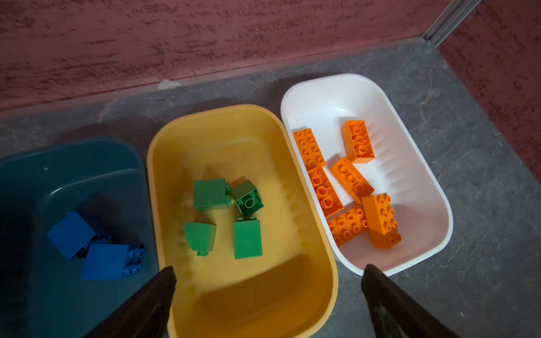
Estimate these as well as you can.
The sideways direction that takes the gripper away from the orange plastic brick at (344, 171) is left.
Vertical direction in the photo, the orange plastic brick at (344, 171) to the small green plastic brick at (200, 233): down.
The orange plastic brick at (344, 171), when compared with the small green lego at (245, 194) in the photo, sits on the right.
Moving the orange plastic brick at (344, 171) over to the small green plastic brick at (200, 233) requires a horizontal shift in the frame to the left.
